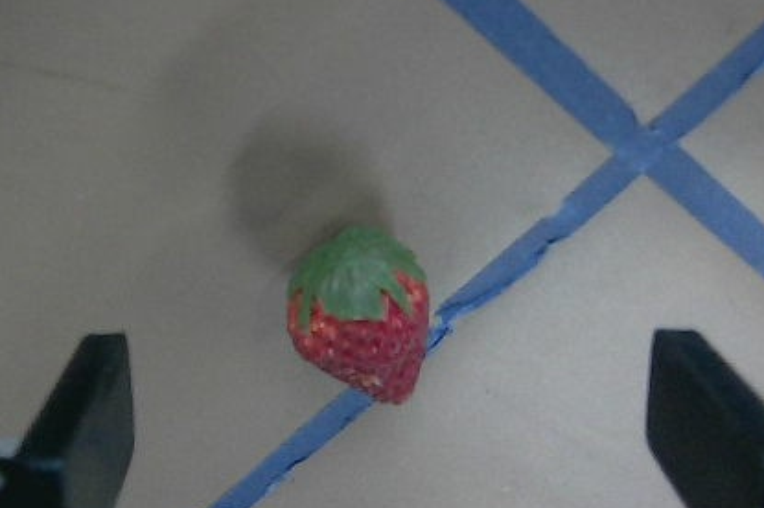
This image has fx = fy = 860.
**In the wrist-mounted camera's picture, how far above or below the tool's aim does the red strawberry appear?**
According to the wrist camera, the red strawberry sits relative to the claw's center line at 0.6 cm up.

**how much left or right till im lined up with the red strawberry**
Centering the tool tip on the red strawberry calls for a sideways translation of 0.5 cm left.

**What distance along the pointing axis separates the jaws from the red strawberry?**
The axial distance from the jaws to the red strawberry is 1.4 cm.

